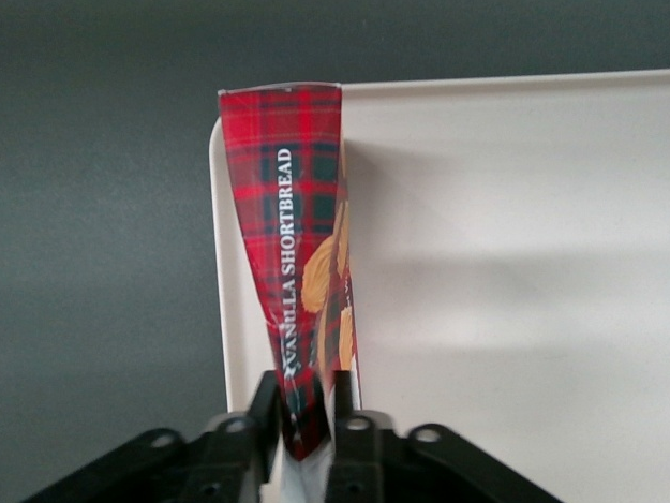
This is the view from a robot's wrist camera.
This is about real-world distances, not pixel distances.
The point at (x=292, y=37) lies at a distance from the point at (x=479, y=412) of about 24.5 cm.
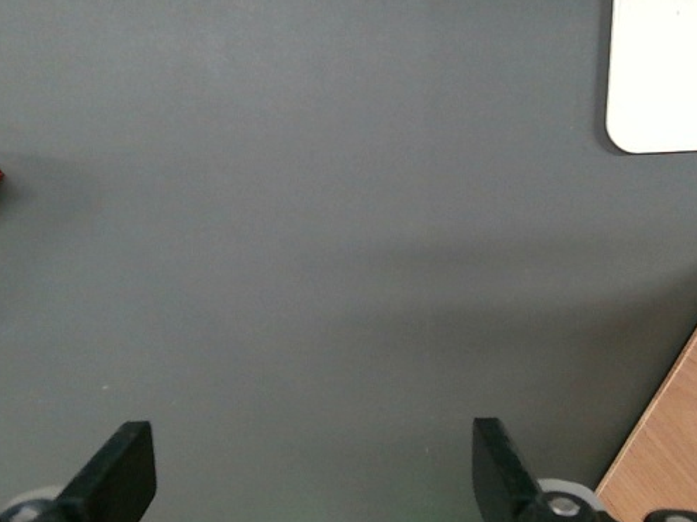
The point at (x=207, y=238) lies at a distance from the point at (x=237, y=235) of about 3.3 cm.
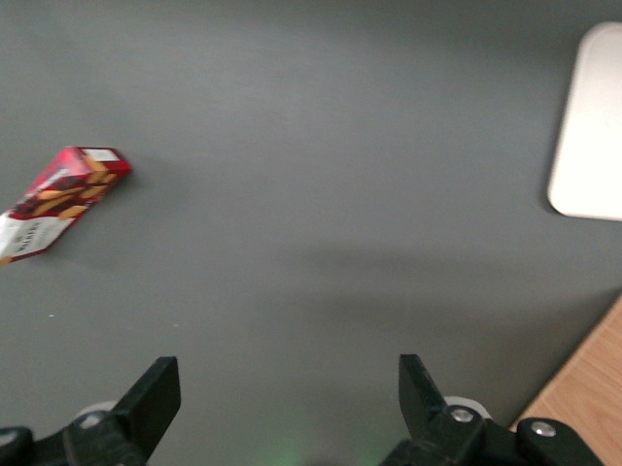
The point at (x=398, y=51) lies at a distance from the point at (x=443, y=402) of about 52.9 cm.
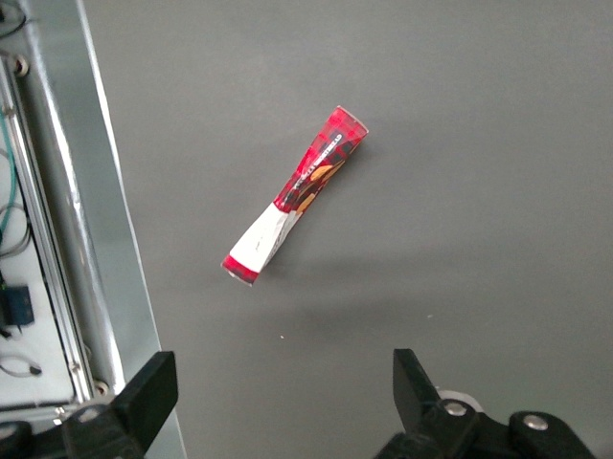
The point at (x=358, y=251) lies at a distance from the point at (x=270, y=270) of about 12.4 cm.
